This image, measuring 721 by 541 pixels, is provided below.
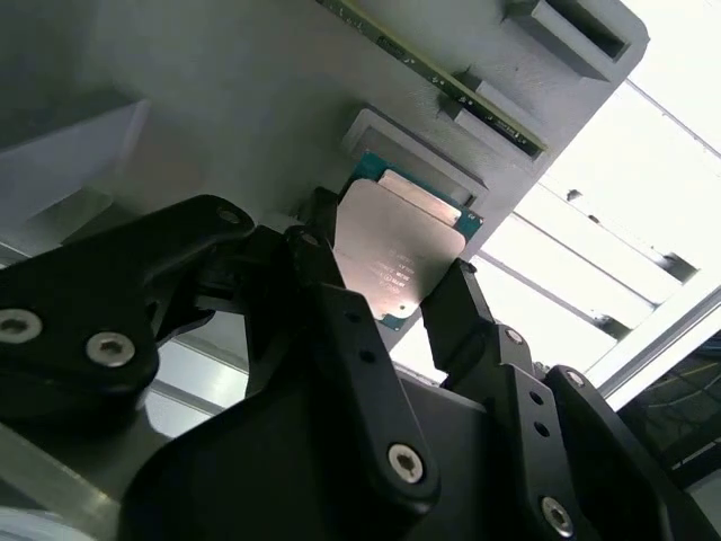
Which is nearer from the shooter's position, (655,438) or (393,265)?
(393,265)

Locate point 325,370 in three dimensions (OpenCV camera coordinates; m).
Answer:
(-0.006, 0.017, 0.075)

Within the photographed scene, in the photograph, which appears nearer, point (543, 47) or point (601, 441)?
point (601, 441)

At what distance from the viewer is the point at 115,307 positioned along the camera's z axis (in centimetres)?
6.9

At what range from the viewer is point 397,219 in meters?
0.138

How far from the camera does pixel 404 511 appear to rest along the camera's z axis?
0.056 metres

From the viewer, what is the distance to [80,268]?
0.072 metres

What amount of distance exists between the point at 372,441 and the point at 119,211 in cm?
16.7

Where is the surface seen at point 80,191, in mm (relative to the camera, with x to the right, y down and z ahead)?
(-114, -32, 181)

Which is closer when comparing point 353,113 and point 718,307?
point 353,113

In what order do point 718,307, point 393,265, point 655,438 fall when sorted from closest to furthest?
point 393,265 < point 718,307 < point 655,438

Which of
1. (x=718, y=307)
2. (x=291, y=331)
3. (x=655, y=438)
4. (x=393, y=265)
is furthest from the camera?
(x=655, y=438)

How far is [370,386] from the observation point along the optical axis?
0.071 m

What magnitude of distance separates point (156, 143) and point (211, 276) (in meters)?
0.097

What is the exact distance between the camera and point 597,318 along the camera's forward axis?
0.218 m

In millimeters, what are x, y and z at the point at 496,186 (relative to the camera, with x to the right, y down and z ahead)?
(54, -32, 177)

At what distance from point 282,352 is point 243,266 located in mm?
24

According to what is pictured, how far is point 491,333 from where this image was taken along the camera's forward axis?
12.1 centimetres

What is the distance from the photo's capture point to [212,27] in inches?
5.98

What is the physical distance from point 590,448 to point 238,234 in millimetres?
91

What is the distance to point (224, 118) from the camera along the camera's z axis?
0.166m

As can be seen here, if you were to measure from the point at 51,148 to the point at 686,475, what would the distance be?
1.440 meters

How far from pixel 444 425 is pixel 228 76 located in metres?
0.140
